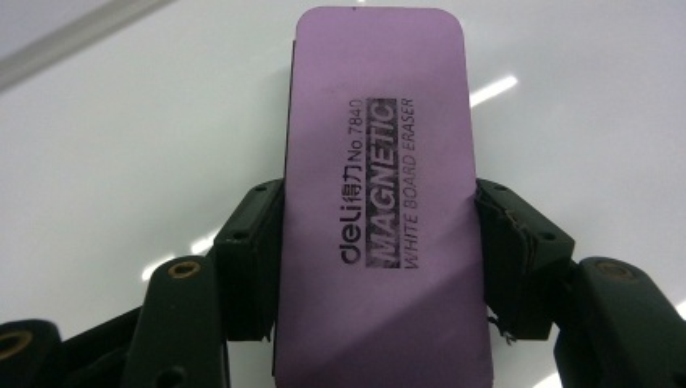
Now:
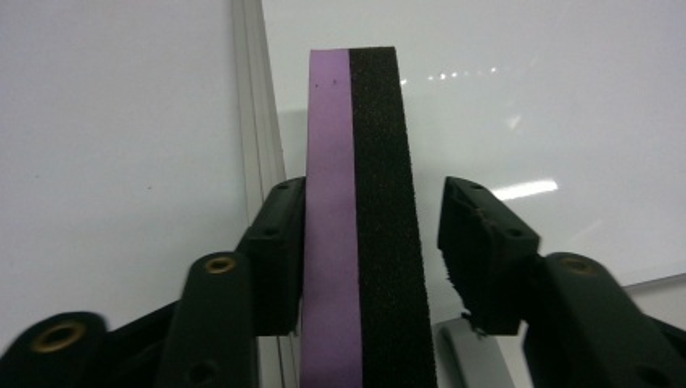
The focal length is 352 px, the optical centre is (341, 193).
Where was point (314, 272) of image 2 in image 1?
moved
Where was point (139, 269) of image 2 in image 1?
out of view
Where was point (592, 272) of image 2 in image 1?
on the gripper
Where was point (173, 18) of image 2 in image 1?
out of view
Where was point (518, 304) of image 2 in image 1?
on the gripper
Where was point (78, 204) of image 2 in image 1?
out of view
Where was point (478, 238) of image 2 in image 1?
on the gripper
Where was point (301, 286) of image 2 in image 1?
on the gripper
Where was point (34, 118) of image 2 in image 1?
out of view
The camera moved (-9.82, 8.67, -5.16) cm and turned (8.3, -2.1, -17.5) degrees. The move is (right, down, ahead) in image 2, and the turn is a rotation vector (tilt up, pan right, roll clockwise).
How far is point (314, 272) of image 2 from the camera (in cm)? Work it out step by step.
In image 1: it moved, so can't triangulate
Estimated depth ≈ 8.4 cm
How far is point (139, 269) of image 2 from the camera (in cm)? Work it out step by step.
In image 1: out of view, so can't triangulate
Estimated depth ≈ 14.5 cm
